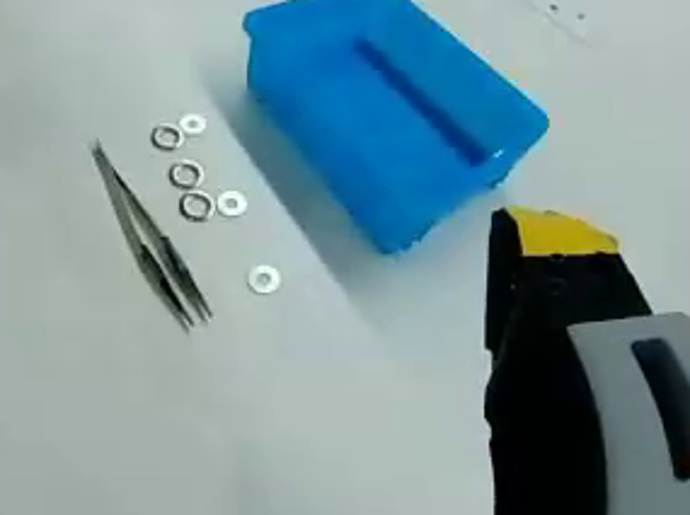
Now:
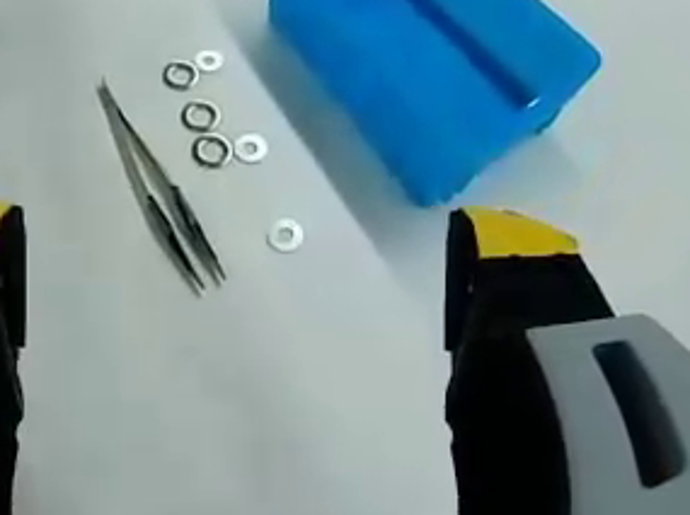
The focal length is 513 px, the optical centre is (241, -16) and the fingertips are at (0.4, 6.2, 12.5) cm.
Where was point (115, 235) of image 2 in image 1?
[111, 280]
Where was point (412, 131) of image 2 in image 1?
[377, 188]
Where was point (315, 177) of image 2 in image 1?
[290, 230]
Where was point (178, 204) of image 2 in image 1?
[168, 252]
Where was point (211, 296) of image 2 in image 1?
[199, 333]
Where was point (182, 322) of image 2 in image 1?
[172, 357]
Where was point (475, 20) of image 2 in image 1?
[435, 87]
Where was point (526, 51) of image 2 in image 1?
[481, 115]
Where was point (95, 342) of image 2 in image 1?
[95, 373]
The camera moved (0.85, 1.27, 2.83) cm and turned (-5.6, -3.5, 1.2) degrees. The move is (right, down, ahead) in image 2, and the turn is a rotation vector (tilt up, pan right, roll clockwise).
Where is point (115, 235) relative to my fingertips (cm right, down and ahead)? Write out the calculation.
Match in image 1: (111, 280)
Lens distortion: too large to triangulate
Estimated depth: about 19.6 cm
Right of the camera: about -5.4 cm
Down from the camera: about 10.7 cm
Offset = (right, down, depth) - fingertips = (-5.4, 10.7, 19.6) - (0.4, 6.2, 12.5) = (-5.8, 4.5, 7.1) cm
Would closing now pinch that exact spot? no
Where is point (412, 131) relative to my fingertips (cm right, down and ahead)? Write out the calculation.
Match in image 1: (377, 188)
Lens distortion: too large to triangulate
Estimated depth: about 20.4 cm
Right of the camera: about 7.3 cm
Down from the camera: about 6.3 cm
Offset = (right, down, depth) - fingertips = (7.3, 6.3, 20.4) - (0.4, 6.2, 12.5) = (6.9, 0.1, 7.9) cm
Would closing now pinch that exact spot? no
